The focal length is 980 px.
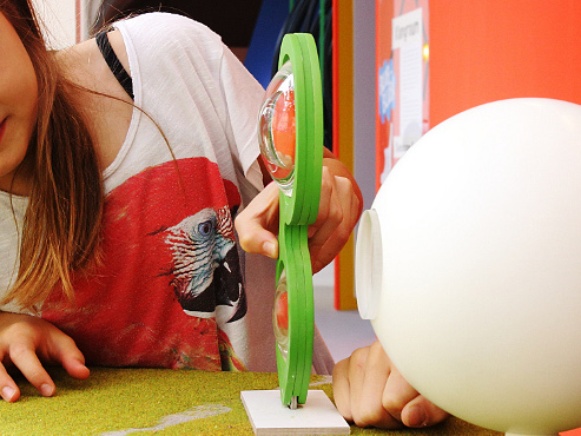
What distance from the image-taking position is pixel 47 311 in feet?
3.84

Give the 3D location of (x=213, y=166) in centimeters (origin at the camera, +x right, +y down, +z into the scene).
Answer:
(-10, -7, 125)

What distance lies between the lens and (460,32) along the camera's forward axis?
3.13 meters

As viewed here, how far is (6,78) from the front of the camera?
990 mm

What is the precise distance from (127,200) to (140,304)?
130 millimetres

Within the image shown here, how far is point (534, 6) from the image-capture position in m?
2.54

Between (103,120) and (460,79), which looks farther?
(460,79)

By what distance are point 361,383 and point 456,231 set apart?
0.26 m

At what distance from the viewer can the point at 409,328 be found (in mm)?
639

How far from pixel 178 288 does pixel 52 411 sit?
0.37 meters

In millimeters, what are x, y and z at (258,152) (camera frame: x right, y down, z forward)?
(-39, -82, 1221)

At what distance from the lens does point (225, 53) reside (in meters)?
1.27

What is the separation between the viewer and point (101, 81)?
126 centimetres

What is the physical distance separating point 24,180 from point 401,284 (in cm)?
65

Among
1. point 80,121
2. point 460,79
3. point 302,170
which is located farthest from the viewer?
point 460,79

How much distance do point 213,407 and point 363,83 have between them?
4.34 m

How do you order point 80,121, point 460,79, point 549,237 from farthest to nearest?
point 460,79 > point 80,121 > point 549,237

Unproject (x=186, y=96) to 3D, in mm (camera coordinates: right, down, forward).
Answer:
(-133, -157, 1254)

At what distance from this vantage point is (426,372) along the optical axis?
2.13 feet

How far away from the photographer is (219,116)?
50.5 inches

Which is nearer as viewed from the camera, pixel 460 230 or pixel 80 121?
pixel 460 230

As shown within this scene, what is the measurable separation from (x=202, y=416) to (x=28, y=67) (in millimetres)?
426
